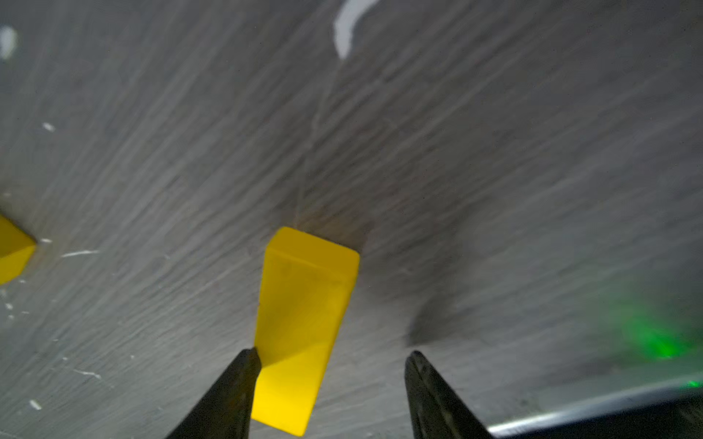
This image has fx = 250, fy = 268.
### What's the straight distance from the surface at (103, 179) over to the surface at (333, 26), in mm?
~90 mm

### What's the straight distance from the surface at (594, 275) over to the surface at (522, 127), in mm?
~55 mm

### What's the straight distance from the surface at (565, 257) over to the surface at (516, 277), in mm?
~15 mm

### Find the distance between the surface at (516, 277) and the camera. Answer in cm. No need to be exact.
Close to 8 cm.

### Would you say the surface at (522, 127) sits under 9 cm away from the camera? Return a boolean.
True

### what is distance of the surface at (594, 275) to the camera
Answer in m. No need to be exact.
Close to 0.08 m.

